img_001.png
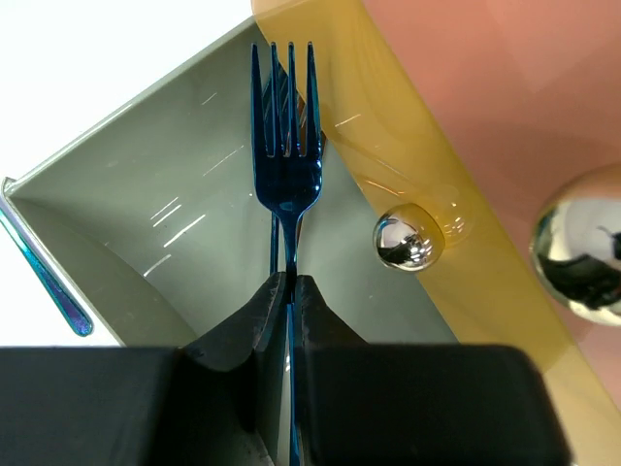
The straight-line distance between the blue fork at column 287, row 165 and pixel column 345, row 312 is 0.147 meters.
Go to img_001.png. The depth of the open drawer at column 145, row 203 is 0.234 meters.
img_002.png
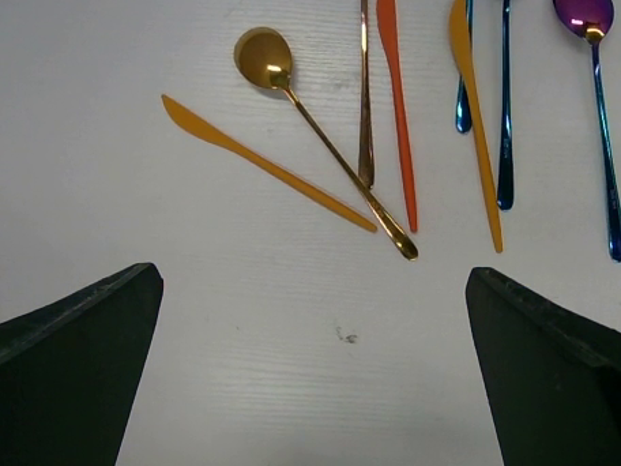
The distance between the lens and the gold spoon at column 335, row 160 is 0.388 meters.
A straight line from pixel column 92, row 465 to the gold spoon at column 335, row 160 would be 0.300 meters long.
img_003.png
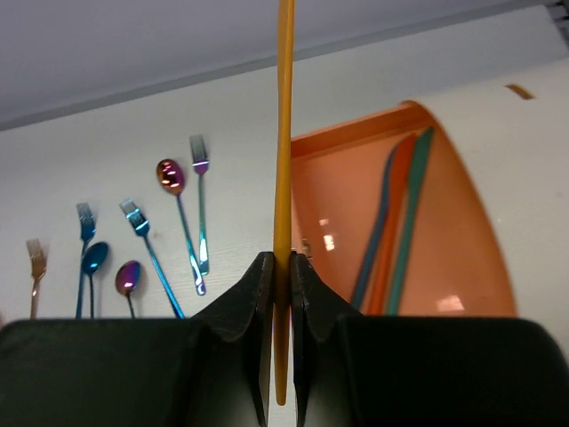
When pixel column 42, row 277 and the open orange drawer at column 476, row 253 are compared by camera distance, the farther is pixel column 42, row 277.
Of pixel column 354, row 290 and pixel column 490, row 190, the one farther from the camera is pixel column 354, row 290.
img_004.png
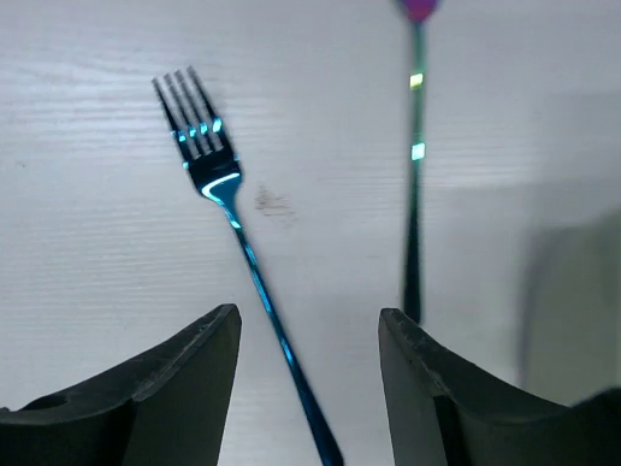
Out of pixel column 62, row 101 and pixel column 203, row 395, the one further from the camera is pixel column 62, row 101.
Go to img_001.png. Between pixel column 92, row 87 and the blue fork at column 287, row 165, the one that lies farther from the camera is pixel column 92, row 87.
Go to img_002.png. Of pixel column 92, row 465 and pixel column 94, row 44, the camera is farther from pixel column 94, row 44.
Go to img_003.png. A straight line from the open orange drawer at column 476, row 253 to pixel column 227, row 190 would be 0.343 meters long.
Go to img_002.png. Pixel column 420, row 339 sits 0.387 meters from the camera.
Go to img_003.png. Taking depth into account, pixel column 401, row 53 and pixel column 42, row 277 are 0.636 meters apart.
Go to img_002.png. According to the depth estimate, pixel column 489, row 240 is 0.379 meters from the camera.
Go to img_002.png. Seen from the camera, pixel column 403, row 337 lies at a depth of 0.388 meters.
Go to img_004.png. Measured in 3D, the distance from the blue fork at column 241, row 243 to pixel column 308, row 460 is 0.123 meters.
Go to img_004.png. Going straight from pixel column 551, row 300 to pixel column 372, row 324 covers 0.102 meters.
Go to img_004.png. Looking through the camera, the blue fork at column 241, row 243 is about 0.230 meters away.
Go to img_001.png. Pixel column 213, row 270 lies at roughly 0.245 meters from the camera.
